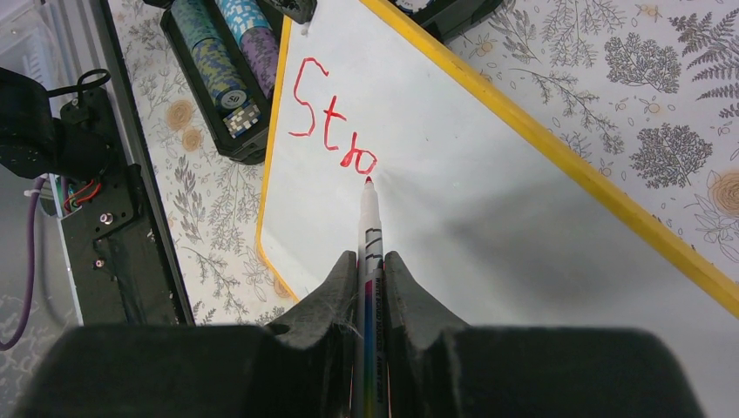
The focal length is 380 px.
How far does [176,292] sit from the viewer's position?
0.426m

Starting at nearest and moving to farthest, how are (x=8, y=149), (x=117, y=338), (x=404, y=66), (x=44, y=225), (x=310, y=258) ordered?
(x=117, y=338), (x=404, y=66), (x=310, y=258), (x=8, y=149), (x=44, y=225)

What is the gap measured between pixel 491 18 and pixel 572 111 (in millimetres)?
129

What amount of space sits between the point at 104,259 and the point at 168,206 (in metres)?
0.102

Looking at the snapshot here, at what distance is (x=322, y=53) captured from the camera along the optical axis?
192 millimetres

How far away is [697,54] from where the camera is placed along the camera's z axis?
337mm

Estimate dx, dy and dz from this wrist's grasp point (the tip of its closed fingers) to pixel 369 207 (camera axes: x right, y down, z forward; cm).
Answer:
(-0.1, -2.1, 1.6)

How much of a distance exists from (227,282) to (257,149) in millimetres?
149

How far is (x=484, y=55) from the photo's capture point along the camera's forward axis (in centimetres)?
38.3

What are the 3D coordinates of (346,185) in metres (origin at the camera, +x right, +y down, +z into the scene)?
(-0.016, -0.017, 0.225)

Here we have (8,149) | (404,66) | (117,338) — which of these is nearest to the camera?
(117,338)

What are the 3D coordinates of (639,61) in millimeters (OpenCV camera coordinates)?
(248, -142, 347)

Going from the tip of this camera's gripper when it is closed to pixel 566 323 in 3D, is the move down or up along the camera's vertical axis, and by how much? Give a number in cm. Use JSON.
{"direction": "down", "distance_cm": 2.8}

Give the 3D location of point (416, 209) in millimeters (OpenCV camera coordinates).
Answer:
(22, -2, 192)

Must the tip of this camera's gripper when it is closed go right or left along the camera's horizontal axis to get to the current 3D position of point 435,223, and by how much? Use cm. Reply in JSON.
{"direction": "right", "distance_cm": 3.1}

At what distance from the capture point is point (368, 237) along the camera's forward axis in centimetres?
15.0

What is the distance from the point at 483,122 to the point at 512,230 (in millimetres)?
46

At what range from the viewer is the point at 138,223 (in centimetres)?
44.8

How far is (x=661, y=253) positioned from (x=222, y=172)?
16.40 inches

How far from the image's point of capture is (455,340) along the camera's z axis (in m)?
0.034

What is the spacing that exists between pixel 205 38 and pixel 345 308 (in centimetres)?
39.9

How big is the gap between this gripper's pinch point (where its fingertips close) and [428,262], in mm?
61

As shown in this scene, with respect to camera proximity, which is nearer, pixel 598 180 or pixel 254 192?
pixel 598 180

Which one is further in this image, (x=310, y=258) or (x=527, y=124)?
(x=310, y=258)

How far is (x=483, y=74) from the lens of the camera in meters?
0.380

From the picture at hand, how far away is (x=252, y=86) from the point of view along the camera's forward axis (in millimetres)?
380

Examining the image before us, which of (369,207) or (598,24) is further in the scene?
(598,24)
